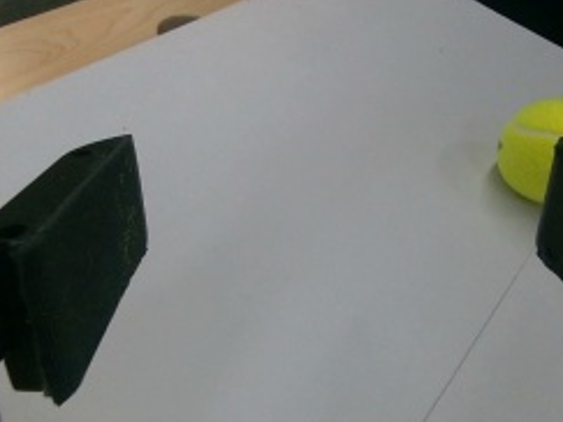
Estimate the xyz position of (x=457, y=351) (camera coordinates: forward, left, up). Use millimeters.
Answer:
(252, -90, -72)

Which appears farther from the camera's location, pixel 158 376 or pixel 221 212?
pixel 221 212

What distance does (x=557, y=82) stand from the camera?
42.6 cm

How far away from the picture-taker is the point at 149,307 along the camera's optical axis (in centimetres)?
24.4

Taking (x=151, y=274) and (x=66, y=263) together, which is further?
(x=151, y=274)

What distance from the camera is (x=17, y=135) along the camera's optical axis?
0.30m

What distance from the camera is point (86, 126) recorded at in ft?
1.02

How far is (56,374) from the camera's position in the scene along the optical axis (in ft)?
0.24

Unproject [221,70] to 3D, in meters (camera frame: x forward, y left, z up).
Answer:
(0.363, 0.043, 0.101)

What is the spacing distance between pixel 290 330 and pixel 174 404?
0.06 meters

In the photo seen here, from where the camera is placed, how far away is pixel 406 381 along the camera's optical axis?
0.781 ft

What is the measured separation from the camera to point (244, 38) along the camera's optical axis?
15.42 inches

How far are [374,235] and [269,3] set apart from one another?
0.804 feet

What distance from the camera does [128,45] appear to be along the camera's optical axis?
405mm

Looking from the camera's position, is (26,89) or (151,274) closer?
(151,274)

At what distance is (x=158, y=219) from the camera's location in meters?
0.28

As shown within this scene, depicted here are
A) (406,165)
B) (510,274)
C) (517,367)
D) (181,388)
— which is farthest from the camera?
(406,165)

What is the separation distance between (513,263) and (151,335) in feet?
0.68

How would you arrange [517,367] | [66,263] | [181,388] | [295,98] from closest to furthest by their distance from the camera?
[66,263], [181,388], [517,367], [295,98]

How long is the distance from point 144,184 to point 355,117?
0.15 meters

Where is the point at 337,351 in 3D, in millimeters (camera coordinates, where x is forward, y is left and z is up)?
(243, -27, -68)

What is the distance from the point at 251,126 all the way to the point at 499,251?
0.17m
